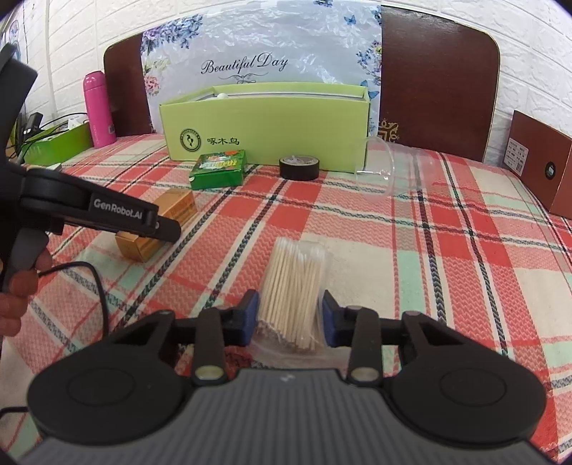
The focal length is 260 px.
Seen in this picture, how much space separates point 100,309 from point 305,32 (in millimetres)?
459

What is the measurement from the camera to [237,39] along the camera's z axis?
377 mm

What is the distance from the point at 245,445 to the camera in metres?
0.035

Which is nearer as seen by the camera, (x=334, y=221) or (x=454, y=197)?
(x=334, y=221)

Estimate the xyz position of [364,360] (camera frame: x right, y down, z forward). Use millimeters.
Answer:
(21, 34, 62)

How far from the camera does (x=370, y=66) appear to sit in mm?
352

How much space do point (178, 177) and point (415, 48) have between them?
0.407 meters

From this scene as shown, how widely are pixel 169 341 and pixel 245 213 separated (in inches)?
7.12

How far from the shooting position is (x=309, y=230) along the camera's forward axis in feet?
0.747

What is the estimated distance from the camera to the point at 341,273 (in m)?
0.188

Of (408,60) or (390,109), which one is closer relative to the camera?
(408,60)

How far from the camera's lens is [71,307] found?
0.493 feet

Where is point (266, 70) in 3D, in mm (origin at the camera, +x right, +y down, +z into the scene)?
(-35, -280, 401)

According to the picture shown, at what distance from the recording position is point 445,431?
0.033m

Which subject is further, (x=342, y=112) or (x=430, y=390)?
(x=342, y=112)

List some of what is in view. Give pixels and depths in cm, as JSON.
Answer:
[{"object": "gold carton", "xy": [143, 247], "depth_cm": 19.2}]

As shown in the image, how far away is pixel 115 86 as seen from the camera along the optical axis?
0.492m

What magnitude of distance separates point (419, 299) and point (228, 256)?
0.144 m
